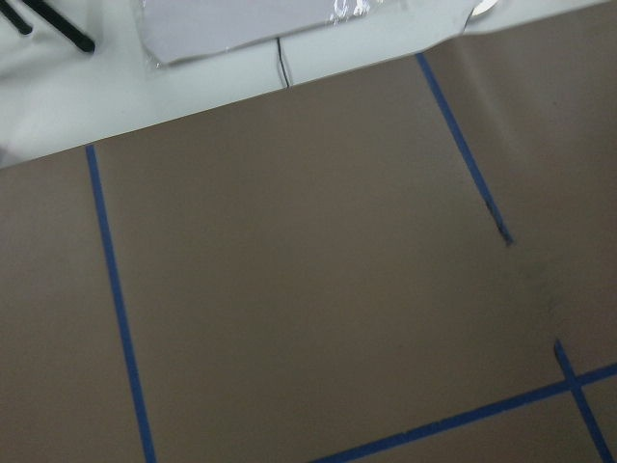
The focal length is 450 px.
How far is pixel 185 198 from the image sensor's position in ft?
1.609

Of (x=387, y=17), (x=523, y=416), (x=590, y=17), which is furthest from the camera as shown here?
(x=387, y=17)

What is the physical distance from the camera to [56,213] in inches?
19.34

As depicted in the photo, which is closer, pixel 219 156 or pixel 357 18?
pixel 219 156

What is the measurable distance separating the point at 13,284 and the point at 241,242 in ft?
0.798

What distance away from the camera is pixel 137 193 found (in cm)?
49.4

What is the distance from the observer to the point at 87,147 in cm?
51.4

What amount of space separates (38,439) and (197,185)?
0.292 metres

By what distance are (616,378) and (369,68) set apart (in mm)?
411

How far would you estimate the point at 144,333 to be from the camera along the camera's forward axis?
450mm

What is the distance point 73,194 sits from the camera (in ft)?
1.633

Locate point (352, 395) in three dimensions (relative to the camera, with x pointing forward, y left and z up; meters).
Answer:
(0.427, -0.041, -0.154)

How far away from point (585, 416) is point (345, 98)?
40.3cm

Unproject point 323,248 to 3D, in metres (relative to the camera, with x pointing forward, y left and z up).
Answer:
(0.470, -0.015, -0.015)

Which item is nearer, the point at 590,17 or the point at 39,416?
the point at 39,416

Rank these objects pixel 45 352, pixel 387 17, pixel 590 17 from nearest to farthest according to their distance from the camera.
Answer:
pixel 45 352 → pixel 590 17 → pixel 387 17

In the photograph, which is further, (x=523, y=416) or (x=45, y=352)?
(x=45, y=352)

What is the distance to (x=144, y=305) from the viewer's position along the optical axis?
45.8cm

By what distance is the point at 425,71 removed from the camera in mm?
524

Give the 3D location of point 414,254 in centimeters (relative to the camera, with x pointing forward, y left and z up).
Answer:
(46.5, -10.9, -2.1)

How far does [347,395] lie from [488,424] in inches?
5.21

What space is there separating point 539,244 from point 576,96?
0.186 m

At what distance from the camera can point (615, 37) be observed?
1.745 feet
